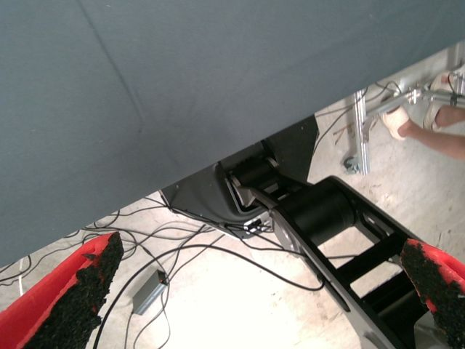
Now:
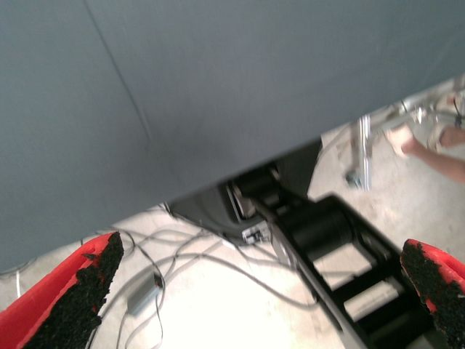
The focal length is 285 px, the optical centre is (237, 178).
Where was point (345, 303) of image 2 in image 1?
[351, 284]
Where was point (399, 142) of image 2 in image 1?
[396, 125]
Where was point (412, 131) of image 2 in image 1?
[407, 113]
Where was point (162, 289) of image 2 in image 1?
[167, 286]
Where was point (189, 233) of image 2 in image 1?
[191, 230]
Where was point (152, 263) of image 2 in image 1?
[155, 261]
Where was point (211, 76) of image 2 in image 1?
[202, 52]
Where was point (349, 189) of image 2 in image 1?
[348, 174]
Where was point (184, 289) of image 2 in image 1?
[189, 284]
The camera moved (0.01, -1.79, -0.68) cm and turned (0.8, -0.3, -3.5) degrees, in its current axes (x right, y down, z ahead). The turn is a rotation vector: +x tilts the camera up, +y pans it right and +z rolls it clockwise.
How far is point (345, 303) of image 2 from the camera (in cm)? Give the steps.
Same point in image 1: (351, 284)
Lens distortion: small
Corrected for the turn = (351, 284) rotated by (-0.8, 0.3, 3.5) degrees = (347, 296)
Parallax in y = 296 - 303 = -7 px, too small to triangulate
Depth by eye ~ 46.9 cm
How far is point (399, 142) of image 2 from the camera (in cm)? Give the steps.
Same point in image 1: (396, 125)
Lens distortion: small
Corrected for the turn = (396, 125) rotated by (-0.8, 0.3, 3.5) degrees = (400, 139)
Parallax in y = 139 - 142 = -3 px, too small to triangulate
Depth by eye ~ 150.2 cm
